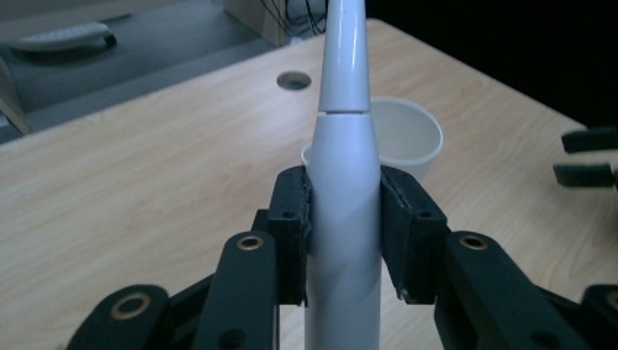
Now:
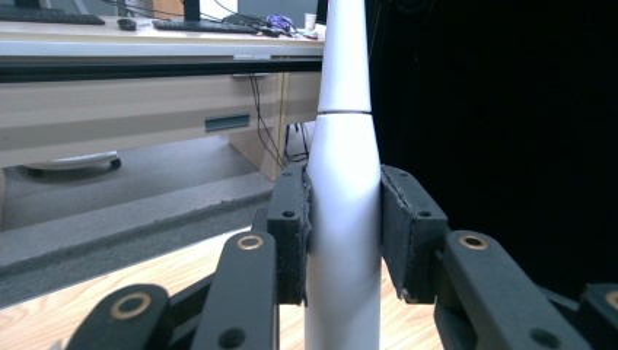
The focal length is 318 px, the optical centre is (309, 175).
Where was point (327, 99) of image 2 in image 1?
moved
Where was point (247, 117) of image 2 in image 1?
out of view
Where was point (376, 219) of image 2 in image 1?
moved
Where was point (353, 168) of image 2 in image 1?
moved
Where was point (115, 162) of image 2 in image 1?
[110, 39]
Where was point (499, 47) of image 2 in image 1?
out of view
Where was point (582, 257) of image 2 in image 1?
[590, 67]
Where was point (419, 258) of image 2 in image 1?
on the gripper
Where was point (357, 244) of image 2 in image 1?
moved
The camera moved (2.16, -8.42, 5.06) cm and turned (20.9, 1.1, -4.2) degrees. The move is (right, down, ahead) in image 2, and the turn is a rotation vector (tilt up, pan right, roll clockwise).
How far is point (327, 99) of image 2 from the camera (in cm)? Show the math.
Same point in image 1: it moved, so can't triangulate
Estimated depth ≈ 10.3 cm
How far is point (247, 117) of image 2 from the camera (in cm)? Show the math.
Same point in image 1: out of view, so can't triangulate
Estimated depth ≈ 149.4 cm
